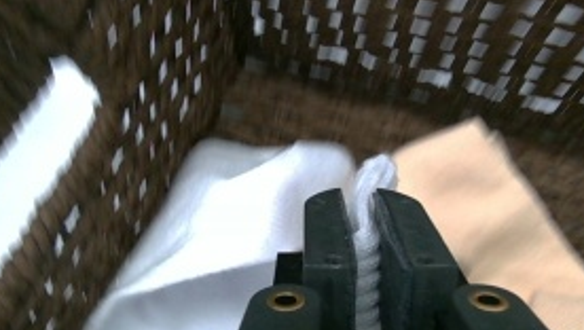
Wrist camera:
- How long would a straight line from the beige sock at (515, 242) to pixel (147, 178) be? Give it in cm. Roughly is fine. Digits only.
= 14
- Quick one: pixel (68, 121) or pixel (147, 178), which is farther out from the camera?
= pixel (147, 178)
- How far off is the beige sock at (515, 242) from whoever took this picture? Give it in cm. Roughly is fine. Digits only.
= 16
- Of pixel (390, 20) and pixel (104, 3), which sits deeper in the scene?
= pixel (390, 20)
- Looking at this photo, what's the depth of pixel (121, 168)? Give it in cm. Roughly is fine. Digits only.
= 16
